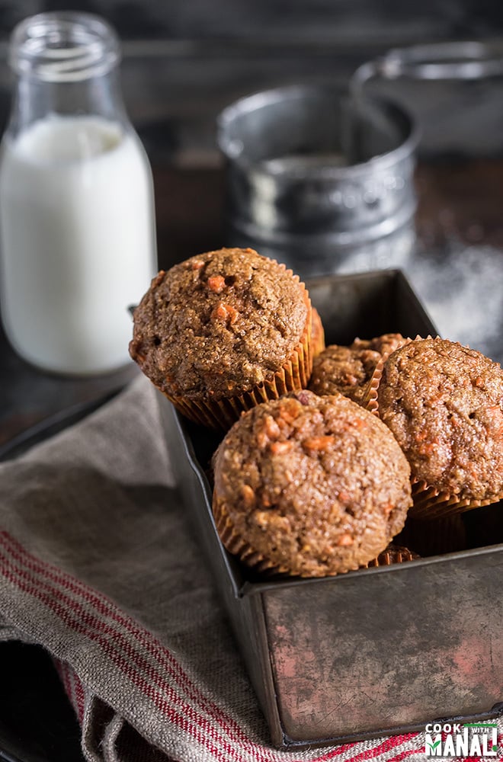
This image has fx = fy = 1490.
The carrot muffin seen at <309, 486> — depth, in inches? 18.8 in.
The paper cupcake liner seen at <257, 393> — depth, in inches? 20.6 in.
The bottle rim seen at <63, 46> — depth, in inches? 28.3 in.
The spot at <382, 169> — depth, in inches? 31.9 in.
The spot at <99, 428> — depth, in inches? 26.4 in.
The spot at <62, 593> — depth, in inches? 22.6 in.
